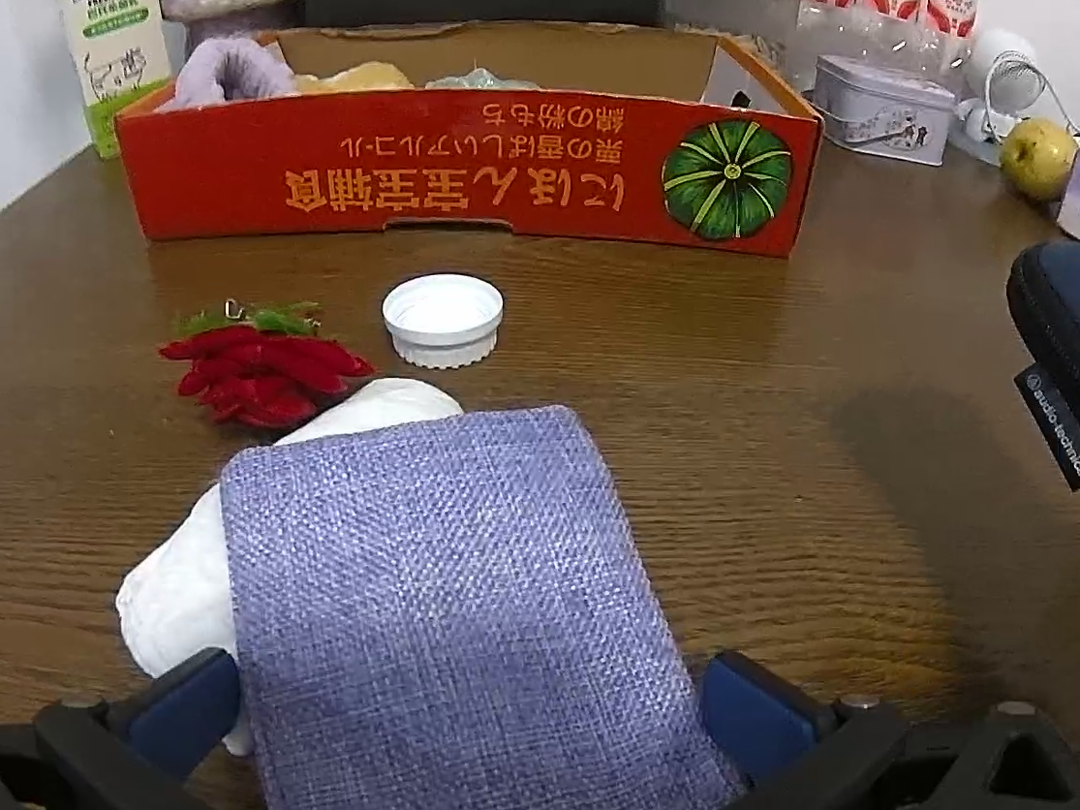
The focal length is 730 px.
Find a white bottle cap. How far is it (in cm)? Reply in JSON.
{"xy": [444, 319], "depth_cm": 23.7}
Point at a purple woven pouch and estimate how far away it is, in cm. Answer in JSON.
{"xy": [439, 602], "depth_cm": 15.1}
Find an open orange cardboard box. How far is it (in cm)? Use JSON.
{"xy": [468, 175], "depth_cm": 29.6}
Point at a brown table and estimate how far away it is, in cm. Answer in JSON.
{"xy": [816, 455], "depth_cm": 21.1}
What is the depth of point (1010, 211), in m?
0.388
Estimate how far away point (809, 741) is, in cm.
9.5
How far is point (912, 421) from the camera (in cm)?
22.3
